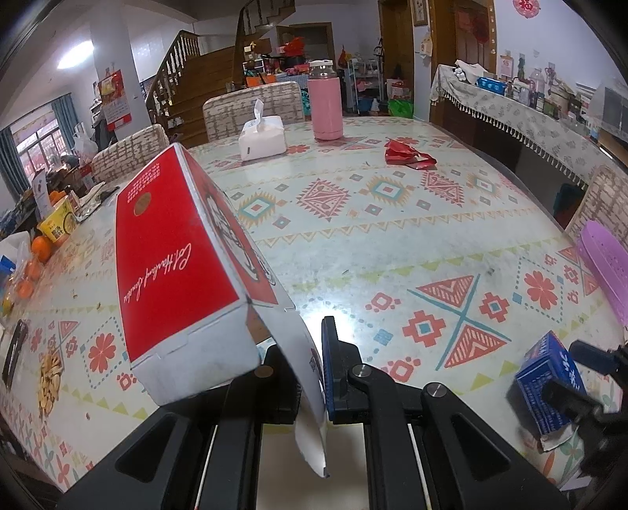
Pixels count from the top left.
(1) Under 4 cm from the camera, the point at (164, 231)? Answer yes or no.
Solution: No.
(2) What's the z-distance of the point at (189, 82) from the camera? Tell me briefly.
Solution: Maybe 272.8 cm.
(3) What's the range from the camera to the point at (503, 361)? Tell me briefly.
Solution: Around 13.9 cm.
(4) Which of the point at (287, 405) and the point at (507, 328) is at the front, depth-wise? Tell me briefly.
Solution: Closer: the point at (287, 405)
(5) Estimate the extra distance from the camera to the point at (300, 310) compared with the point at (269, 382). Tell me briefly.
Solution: Something like 12.9 cm.
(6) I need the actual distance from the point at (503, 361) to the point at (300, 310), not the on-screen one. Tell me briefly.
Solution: Best guess: 18.5 cm.
